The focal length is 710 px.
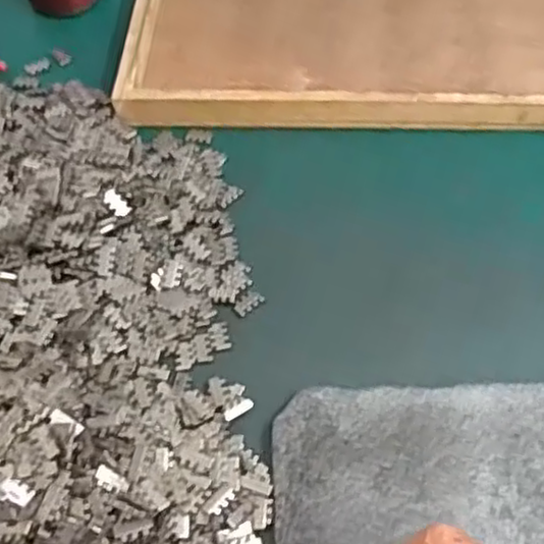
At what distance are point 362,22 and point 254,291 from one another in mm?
290

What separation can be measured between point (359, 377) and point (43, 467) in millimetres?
191

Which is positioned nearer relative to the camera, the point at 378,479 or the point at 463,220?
the point at 378,479

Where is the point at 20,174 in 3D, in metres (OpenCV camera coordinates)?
(-0.174, -0.067, 0.539)

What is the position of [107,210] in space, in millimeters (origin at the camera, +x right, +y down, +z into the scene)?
(-112, -42, 520)

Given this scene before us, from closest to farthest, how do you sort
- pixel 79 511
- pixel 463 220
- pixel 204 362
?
pixel 79 511 < pixel 204 362 < pixel 463 220

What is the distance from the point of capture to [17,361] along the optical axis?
0.47 meters

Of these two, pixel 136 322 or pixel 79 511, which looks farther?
pixel 136 322

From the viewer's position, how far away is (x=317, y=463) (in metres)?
0.42

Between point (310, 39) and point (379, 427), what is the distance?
355mm

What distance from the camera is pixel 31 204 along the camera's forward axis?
0.52m

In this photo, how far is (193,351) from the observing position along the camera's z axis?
1.540 ft

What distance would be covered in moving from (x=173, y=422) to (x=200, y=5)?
38.3 cm

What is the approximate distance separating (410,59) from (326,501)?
385 mm

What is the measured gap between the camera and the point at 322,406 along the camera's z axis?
1.425 feet

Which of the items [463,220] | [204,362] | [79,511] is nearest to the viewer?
[79,511]

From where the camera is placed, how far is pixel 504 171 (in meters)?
0.53

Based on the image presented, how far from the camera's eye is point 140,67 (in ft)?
1.98

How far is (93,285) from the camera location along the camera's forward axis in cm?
49.1

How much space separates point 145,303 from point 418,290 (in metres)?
0.18

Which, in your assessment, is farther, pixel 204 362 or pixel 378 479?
pixel 204 362

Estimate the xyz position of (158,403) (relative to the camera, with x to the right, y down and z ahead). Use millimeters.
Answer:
(-68, 82, 446)

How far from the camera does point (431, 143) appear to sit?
54.9 centimetres
